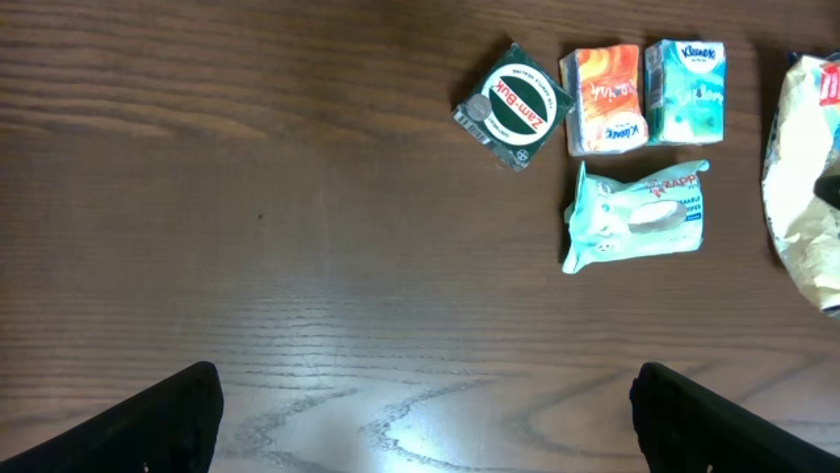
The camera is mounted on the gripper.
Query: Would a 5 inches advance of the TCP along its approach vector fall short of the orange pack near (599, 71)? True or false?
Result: true
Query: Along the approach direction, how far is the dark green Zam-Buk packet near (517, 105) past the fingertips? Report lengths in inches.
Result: 9.3
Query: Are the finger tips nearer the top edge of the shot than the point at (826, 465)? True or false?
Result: true
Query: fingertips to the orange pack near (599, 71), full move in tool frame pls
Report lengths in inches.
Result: 4.9 to the right, 1.8 up, 9.8 forward
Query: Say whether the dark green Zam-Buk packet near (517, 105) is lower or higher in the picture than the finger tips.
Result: higher
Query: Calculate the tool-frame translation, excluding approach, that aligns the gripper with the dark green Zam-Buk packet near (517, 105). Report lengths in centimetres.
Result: 6.6 to the right, 2.4 up
